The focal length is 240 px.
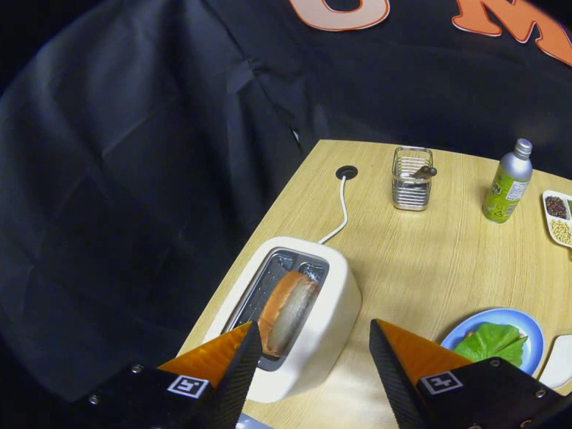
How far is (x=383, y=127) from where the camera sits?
2.365 feet

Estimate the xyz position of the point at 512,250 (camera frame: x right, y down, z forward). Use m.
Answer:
(0.411, 0.071, 0.291)

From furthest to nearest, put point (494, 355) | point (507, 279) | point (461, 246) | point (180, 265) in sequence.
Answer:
point (180, 265), point (461, 246), point (507, 279), point (494, 355)

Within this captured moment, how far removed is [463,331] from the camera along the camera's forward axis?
0.791ft

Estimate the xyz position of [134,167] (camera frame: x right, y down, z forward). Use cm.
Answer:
(-47.1, -17.0, 62.1)

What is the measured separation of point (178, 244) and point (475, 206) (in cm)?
86.4

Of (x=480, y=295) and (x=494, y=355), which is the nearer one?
(x=494, y=355)

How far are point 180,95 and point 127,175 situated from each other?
0.36m

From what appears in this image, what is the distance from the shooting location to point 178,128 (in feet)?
2.34

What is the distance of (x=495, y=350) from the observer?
0.611ft

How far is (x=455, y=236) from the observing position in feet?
1.21

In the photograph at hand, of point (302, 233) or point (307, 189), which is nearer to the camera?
point (302, 233)

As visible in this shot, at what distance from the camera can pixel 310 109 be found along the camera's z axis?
862 mm

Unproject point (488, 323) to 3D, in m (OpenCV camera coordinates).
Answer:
(0.294, 0.184, 0.224)

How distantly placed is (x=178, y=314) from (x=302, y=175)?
0.70 meters

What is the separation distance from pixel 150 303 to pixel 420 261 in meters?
0.80

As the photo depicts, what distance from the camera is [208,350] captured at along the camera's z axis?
0.333 feet

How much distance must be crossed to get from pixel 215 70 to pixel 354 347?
99.5cm

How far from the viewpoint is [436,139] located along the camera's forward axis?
1.986ft

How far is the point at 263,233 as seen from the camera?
1.812 ft

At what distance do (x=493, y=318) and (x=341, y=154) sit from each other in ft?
1.96

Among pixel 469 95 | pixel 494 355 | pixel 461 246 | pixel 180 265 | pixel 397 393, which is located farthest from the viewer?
pixel 180 265

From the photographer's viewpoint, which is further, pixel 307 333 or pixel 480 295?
pixel 480 295
